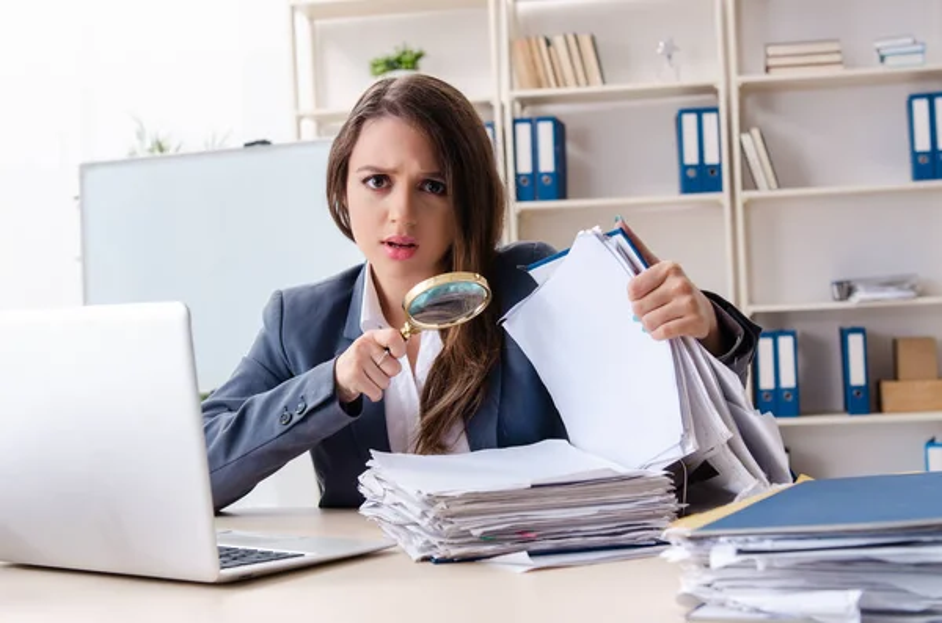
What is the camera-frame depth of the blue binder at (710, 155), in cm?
433.2
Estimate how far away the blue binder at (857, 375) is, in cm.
428.5
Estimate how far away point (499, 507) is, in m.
1.114
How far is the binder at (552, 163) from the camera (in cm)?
438.3
